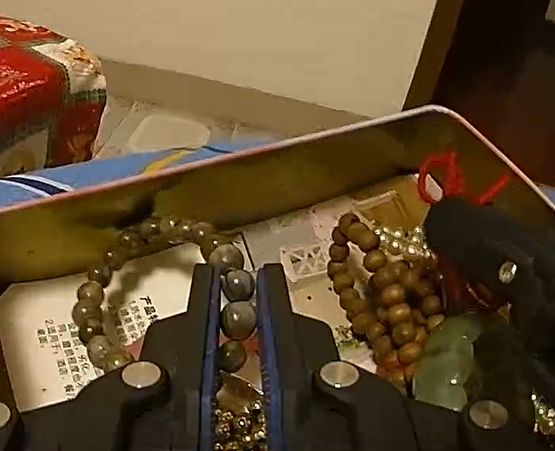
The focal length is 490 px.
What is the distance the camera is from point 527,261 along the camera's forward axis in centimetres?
10.9

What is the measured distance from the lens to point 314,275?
0.608 feet

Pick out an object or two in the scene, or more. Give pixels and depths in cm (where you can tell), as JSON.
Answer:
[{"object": "metal tin", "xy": [197, 181], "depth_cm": 15.8}, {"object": "grey-brown bead bracelet", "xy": [89, 312]}, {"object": "green bangle", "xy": [449, 360]}]

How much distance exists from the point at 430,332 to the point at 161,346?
8.8 centimetres

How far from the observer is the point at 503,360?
12.5 cm

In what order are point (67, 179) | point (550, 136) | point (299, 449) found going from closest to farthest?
point (299, 449), point (67, 179), point (550, 136)

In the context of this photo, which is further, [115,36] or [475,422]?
[115,36]

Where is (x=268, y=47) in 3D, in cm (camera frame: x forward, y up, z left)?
(117.3, 44.6, 1.8)

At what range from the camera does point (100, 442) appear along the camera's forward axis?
6.4cm

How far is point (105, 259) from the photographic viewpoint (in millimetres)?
163

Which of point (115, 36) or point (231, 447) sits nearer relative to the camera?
point (231, 447)

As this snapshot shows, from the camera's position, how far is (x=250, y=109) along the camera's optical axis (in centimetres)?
131.2

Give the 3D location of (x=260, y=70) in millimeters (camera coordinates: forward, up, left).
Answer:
(1225, 402, 40)

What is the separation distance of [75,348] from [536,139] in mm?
1841

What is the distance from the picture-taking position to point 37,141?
12.98 inches

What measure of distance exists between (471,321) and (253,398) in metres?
0.07

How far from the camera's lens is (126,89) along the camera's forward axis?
131.1 cm

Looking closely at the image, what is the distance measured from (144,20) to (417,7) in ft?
2.28
